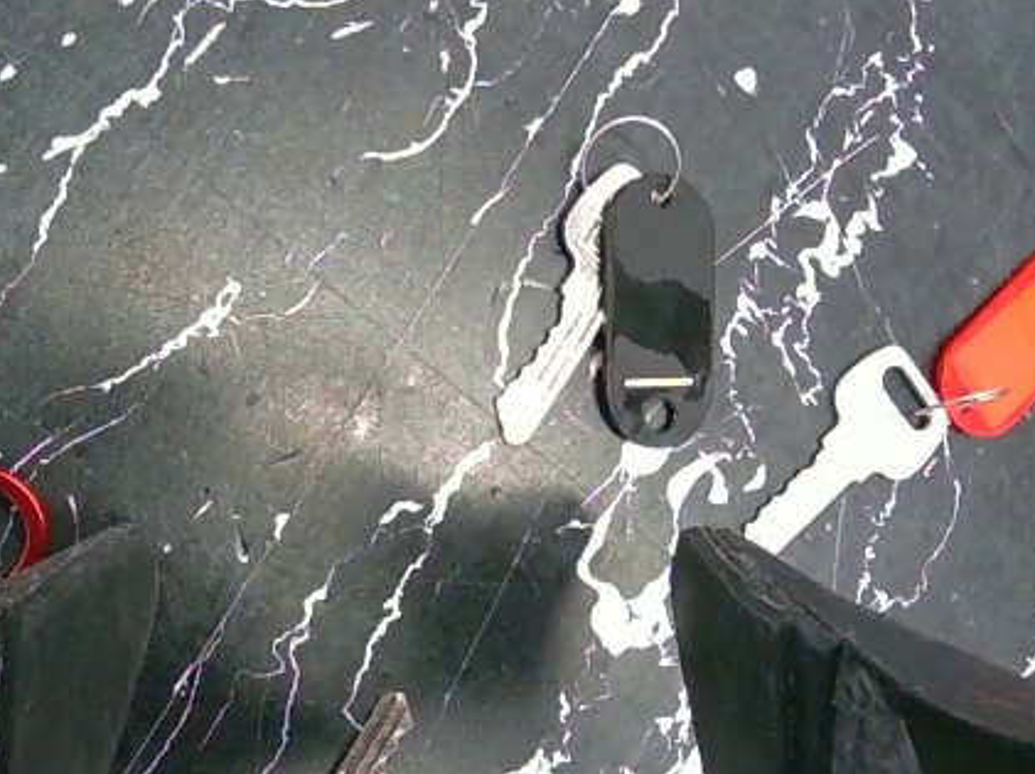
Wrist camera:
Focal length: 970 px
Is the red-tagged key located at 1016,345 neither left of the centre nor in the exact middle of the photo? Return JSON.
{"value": "yes"}
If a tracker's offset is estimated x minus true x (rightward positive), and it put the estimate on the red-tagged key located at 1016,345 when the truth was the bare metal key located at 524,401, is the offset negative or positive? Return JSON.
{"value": "positive"}
